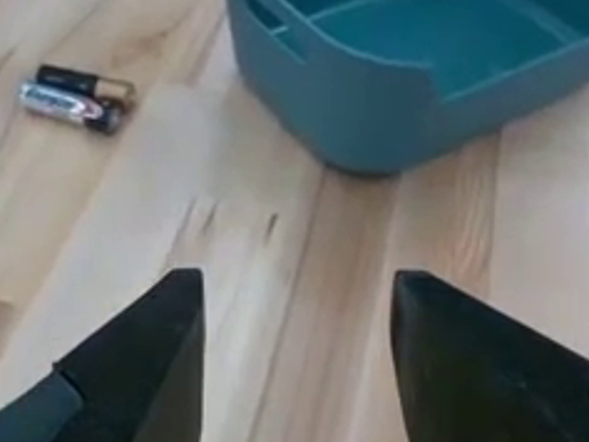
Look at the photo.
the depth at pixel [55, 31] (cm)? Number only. 42.6
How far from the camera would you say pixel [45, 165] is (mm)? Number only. 359
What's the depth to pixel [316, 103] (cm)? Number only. 34.3
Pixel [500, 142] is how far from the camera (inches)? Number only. 15.6
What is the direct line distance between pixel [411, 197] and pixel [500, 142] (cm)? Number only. 6.2
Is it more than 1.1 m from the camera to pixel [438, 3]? No.
